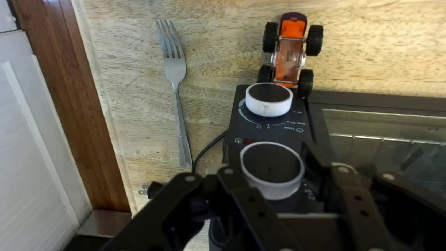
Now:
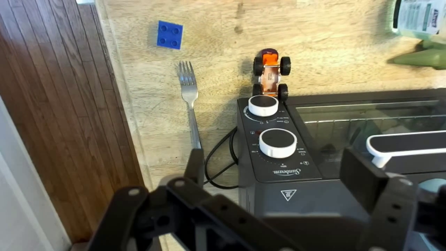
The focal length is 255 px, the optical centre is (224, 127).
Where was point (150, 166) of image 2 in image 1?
[126, 158]
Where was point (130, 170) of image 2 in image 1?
hidden
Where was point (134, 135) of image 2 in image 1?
[106, 116]
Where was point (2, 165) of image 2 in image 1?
[32, 125]
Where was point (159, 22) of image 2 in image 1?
out of view
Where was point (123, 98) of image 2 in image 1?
[91, 66]
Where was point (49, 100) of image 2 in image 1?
[80, 66]
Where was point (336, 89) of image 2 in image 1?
[395, 87]
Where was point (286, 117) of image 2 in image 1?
[301, 123]
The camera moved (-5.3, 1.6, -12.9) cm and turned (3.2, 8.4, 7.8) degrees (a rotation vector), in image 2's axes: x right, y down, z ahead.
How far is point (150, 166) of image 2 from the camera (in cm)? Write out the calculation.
Match in image 1: (126, 158)
Lens distortion: small
Without the rotation = (126, 158) rotated by (-3.2, -8.4, -7.8) degrees = (86, 192)
Parallax in x = 86 − 150 = -64 px
Pixels from centre = 86 − 224 = -138 px
Depth = (focal length × move right − pixels from centre × move ahead) ÷ parallax = (255 × (-5.3) − (-138) × (-12.9)) ÷ (-64) = (-1351.5 − 1780.2) ÷ (-64) = -3131.7 ÷ (-64) = 48.9 cm
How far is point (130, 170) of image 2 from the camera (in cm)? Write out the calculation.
Match in image 1: hidden, so can't triangulate
Depth ≈ 159.2 cm
